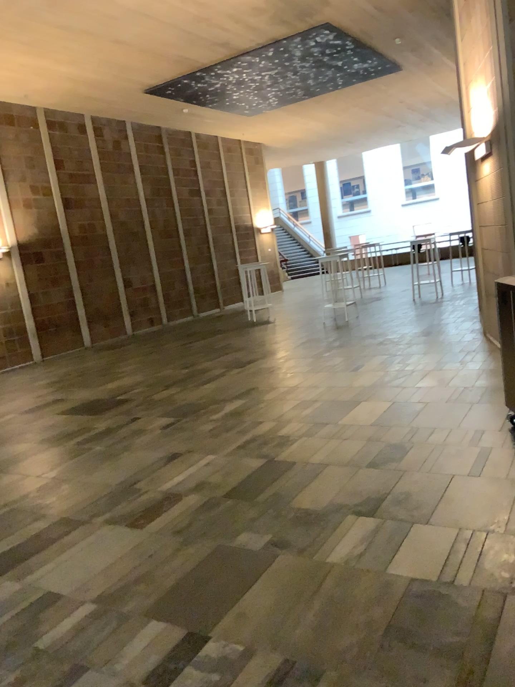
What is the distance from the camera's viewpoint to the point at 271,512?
125 inches

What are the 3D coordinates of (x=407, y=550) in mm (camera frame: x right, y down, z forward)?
(676, 945, 2582)

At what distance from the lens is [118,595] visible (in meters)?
2.57

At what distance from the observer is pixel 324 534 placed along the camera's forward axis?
9.31ft

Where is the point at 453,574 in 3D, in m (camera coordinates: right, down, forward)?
(0.81, 0.96, 2.36)

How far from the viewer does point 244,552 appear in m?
2.78

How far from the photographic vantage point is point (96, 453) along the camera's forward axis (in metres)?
4.62

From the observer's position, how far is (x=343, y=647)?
2.04 m

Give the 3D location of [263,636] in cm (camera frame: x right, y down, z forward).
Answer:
(2, 112, 216)

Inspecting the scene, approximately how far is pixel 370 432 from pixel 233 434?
1.12 m

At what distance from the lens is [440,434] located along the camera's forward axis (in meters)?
3.93

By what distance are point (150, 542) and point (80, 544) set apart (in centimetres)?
41

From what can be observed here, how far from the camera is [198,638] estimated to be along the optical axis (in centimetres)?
219

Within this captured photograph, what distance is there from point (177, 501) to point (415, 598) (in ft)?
5.50

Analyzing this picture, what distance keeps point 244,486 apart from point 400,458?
3.29 feet

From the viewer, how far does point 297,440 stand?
428 cm

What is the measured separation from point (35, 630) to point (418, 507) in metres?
1.90
